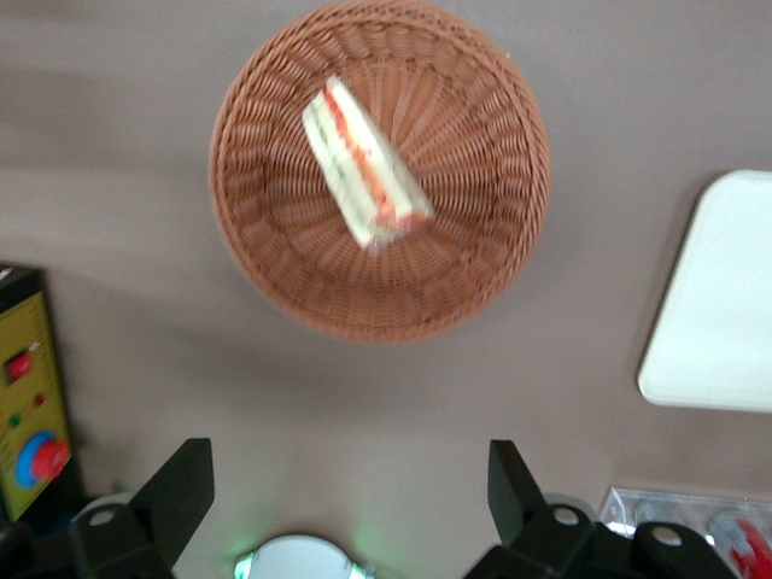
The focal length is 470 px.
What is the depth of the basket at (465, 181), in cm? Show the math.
Actual span ≈ 28.7 cm
Edge pixels: (210, 171), (548, 171)
Span in the image = 548 - 210 = 338 px
Distance = focal length × actual span / span in the image = 470 × 28.7 / 338 = 39.9 cm
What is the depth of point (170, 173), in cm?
45.4
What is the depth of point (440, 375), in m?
0.55
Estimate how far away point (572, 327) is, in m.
0.52
